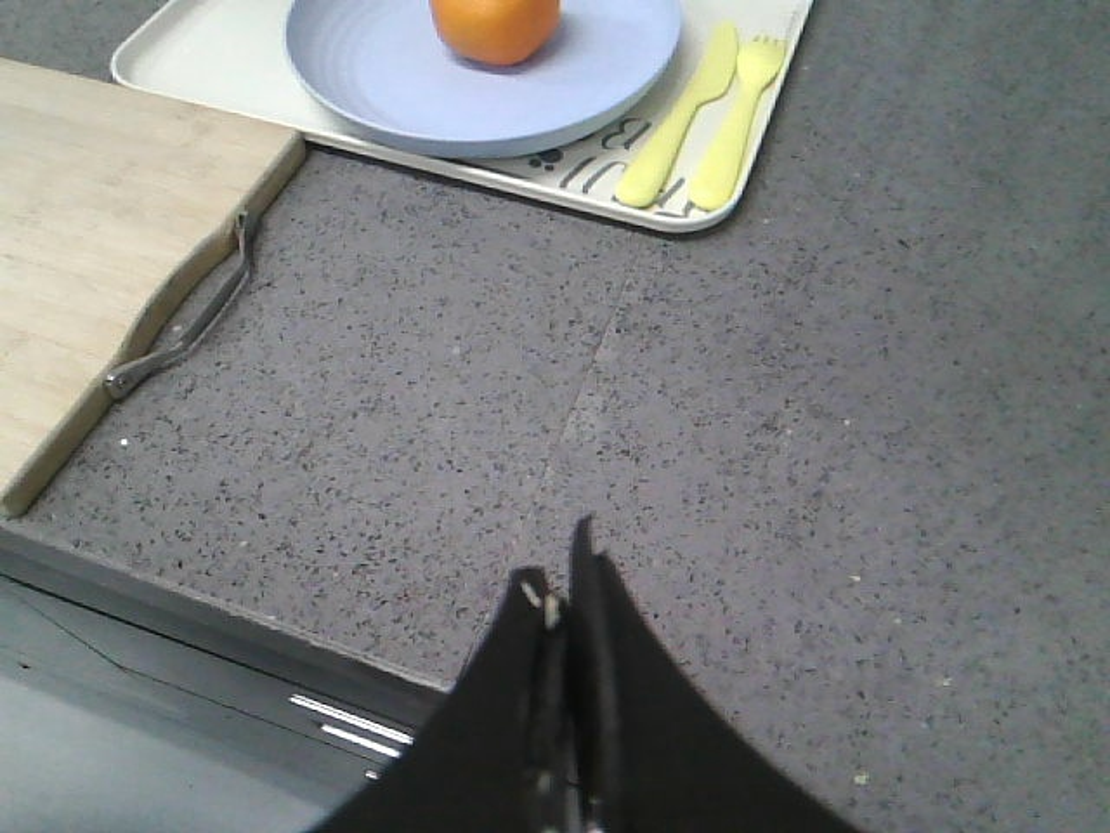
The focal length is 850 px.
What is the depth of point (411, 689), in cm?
32.2
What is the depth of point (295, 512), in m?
0.350
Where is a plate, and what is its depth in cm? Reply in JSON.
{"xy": [372, 59], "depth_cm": 51.8}
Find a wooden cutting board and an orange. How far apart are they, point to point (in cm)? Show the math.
Wooden cutting board: at (125, 183), depth ≈ 44.1 cm
Orange: at (498, 33), depth ≈ 46.9 cm
Gap in the image plane ≈ 20.9 cm
Depth gap = 46.9 − 44.1 = 2.8 cm
Total distance = √(gap in the image plane² + depth gap²) = √(20.9² + 2.8²) = 21.1 cm
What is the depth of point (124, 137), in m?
0.461
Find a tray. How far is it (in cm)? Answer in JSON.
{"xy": [214, 52], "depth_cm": 52.5}
